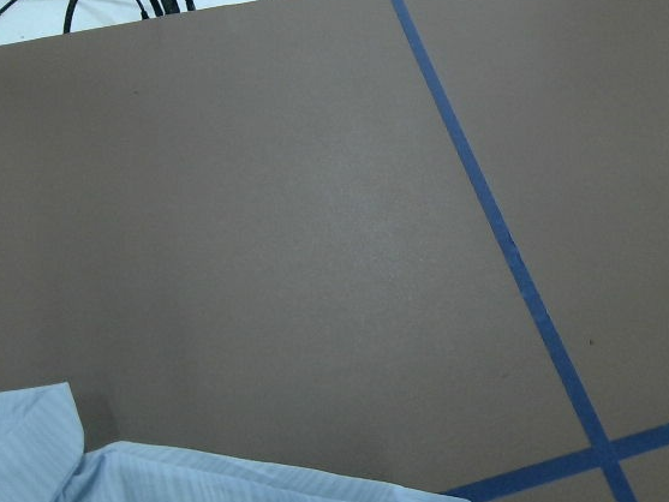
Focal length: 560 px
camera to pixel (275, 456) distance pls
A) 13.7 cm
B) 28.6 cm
B
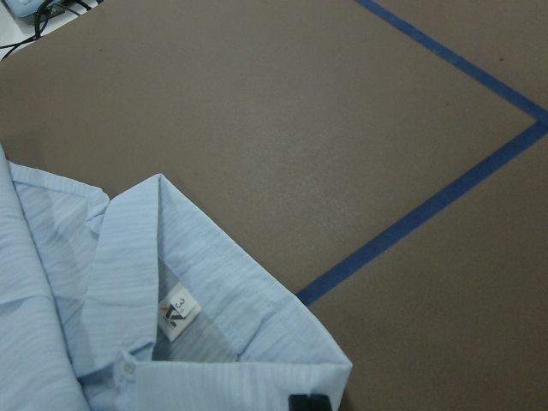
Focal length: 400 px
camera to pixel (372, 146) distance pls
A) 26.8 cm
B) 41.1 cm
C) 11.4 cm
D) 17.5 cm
A
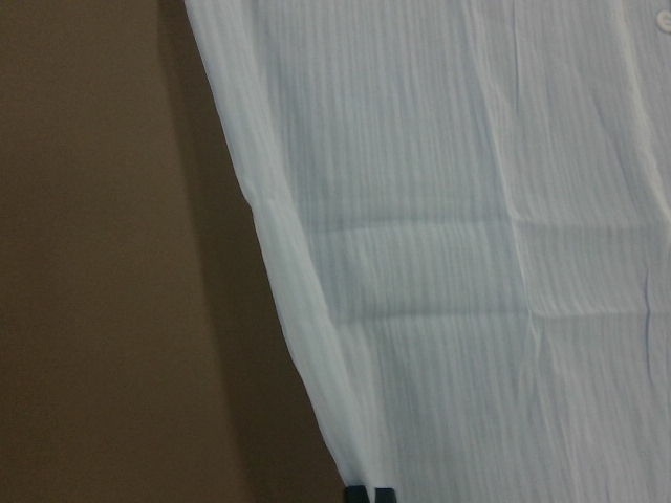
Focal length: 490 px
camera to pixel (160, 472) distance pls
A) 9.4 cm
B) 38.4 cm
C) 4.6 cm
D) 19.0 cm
D
